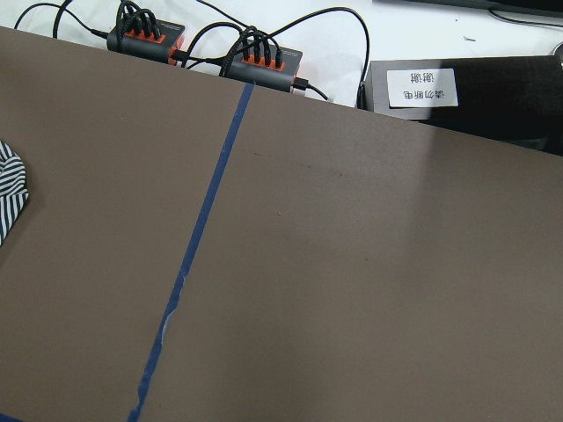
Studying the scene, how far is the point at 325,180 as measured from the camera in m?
0.430

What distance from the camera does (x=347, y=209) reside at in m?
0.421

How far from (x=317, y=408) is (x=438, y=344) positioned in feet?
0.425

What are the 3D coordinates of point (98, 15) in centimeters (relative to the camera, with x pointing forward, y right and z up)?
(61.2, -27.8, 29.3)

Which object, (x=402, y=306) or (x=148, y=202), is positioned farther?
(x=148, y=202)

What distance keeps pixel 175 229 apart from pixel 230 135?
117 millimetres

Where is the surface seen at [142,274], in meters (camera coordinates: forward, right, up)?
(0.414, -0.142, -0.066)

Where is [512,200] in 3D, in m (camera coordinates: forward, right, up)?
(0.416, 0.235, 0.009)

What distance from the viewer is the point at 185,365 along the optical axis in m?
0.391

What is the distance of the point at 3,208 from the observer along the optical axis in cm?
42.6

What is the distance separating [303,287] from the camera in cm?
40.4

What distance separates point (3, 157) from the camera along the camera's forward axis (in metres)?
0.441

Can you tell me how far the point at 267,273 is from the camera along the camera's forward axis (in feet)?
1.342

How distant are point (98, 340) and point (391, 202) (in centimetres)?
32.5

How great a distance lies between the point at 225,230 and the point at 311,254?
92 mm

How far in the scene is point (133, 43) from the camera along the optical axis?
0.559 meters

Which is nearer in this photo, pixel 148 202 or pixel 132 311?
pixel 132 311

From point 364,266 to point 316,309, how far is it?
64 millimetres

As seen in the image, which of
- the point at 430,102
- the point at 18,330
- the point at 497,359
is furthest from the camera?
the point at 430,102

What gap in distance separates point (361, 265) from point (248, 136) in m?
0.183

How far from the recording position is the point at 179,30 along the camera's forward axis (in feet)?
1.880

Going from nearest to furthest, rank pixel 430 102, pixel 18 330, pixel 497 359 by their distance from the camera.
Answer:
pixel 497 359 → pixel 18 330 → pixel 430 102

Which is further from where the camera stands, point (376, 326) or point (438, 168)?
point (438, 168)
